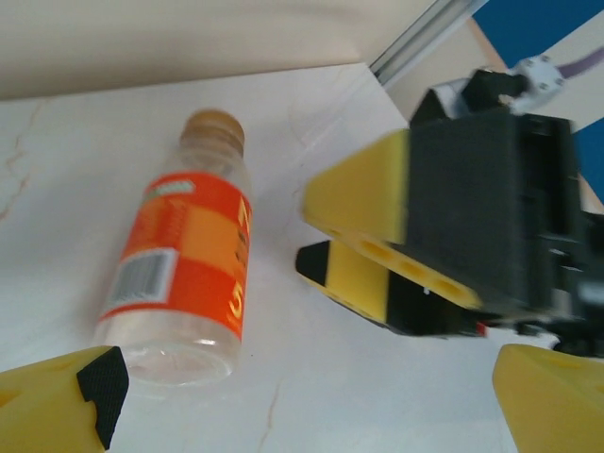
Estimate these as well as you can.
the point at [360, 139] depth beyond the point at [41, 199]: 23.5 cm
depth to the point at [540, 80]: 16.3 cm
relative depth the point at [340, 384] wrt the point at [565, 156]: 13.8 cm
